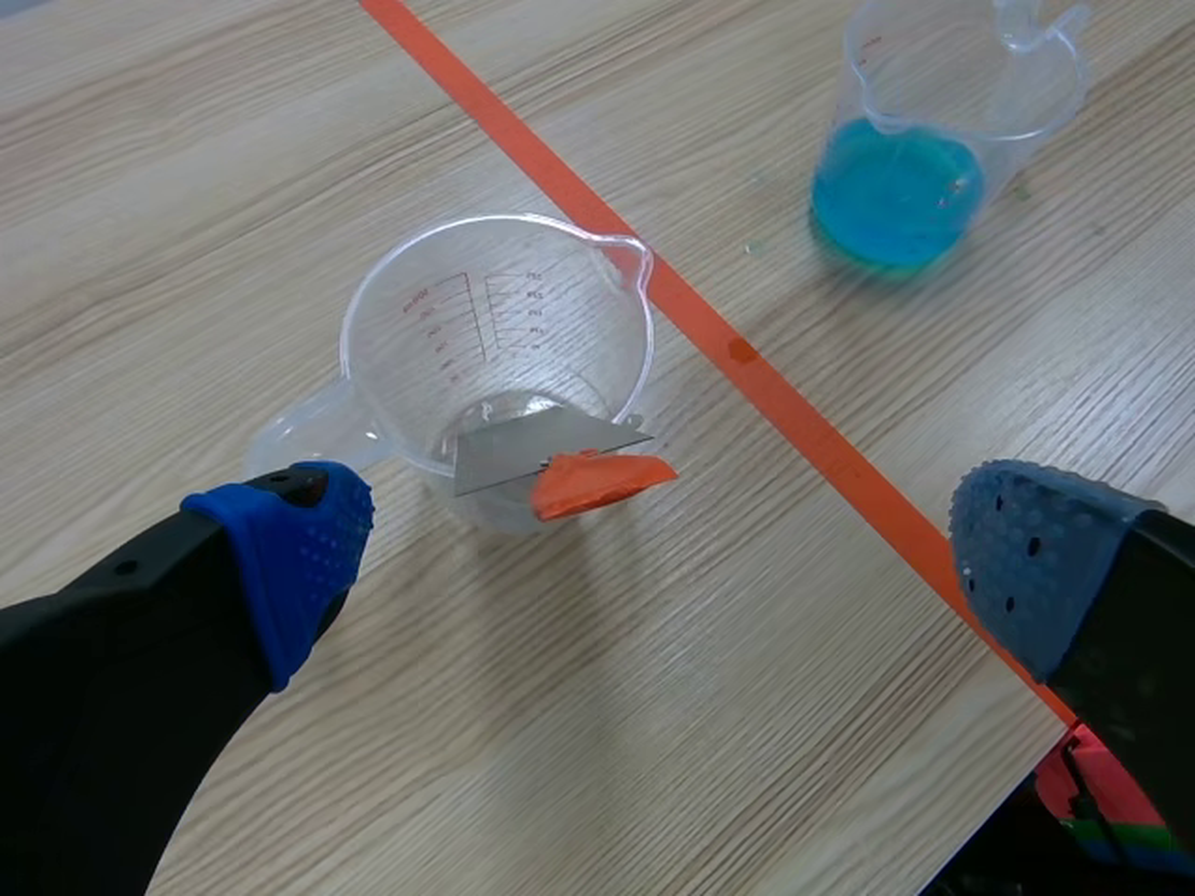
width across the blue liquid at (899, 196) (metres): 0.07
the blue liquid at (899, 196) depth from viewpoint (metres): 0.31
